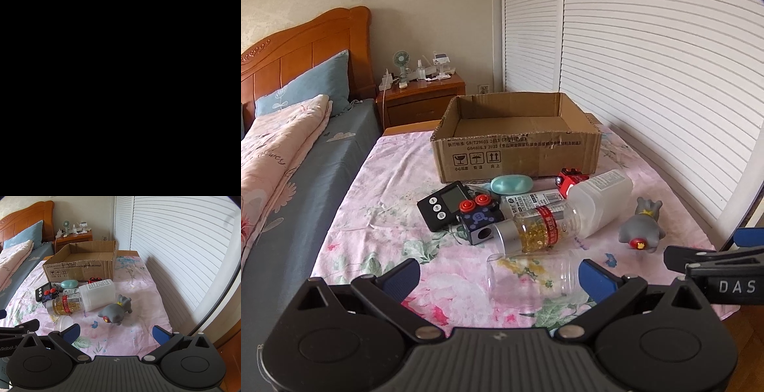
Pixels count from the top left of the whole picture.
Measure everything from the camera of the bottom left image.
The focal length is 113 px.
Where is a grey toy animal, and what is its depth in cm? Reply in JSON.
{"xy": [117, 310], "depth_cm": 23.6}
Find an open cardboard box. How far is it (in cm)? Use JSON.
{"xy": [80, 270], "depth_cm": 33.5}
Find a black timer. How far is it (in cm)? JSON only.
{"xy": [43, 292], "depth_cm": 31.3}
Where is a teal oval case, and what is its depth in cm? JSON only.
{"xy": [69, 284], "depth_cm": 32.4}
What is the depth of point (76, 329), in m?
0.12
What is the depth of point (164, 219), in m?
0.39
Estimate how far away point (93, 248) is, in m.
0.51
